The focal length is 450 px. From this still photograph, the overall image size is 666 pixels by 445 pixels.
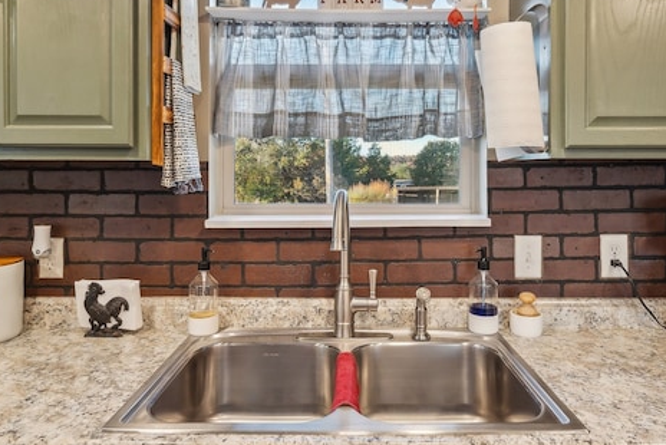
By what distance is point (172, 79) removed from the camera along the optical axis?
1244mm

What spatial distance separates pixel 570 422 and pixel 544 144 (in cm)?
67

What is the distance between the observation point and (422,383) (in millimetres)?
1327

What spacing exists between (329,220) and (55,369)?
0.83 meters

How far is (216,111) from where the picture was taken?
151 centimetres

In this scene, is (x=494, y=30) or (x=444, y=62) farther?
(x=444, y=62)

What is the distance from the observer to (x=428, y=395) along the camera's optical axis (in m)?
1.32

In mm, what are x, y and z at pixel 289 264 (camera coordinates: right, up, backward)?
(-142, -137, -1497)

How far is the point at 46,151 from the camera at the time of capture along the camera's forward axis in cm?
121

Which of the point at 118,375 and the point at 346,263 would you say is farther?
the point at 346,263

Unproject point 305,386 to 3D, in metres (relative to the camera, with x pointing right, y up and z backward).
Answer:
(-0.08, -0.48, -1.34)

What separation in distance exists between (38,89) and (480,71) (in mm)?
1257

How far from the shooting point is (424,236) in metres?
1.48

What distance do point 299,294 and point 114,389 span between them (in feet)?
1.99

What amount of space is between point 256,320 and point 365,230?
0.45 meters

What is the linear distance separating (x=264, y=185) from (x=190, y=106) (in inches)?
15.5

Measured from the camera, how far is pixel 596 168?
4.67ft

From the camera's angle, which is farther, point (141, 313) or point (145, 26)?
point (141, 313)

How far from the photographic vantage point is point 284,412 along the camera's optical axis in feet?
4.38

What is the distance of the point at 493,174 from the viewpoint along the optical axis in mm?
1448

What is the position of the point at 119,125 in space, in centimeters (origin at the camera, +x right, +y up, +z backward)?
(-55, 25, -116)
